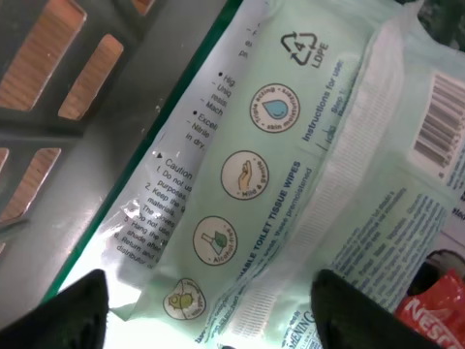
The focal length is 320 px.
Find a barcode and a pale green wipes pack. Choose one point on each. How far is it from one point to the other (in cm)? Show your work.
Barcode: at (449, 112), depth ≈ 8.9 cm
Pale green wipes pack: at (279, 122), depth ≈ 8.9 cm
Offset in the image plane ≈ 4.9 cm
Depth offset = 8.9 − 8.9 = 0.0 cm
Total distance = √(offset in the image plane² + depth offset²) = √(4.9² + 0.0²) = 4.9 cm
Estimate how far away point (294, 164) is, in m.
0.090
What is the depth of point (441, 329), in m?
0.106
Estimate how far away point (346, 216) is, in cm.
9.3
